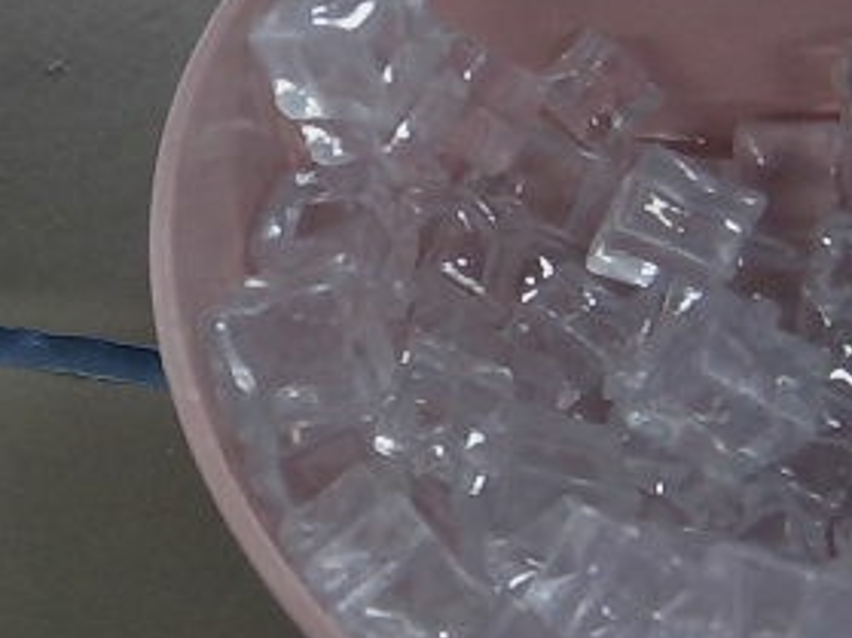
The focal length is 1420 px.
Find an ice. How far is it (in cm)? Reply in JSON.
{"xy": [679, 224], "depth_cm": 26.4}
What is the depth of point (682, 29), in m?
0.289
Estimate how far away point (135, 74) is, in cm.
35.6
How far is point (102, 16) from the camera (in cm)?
36.7
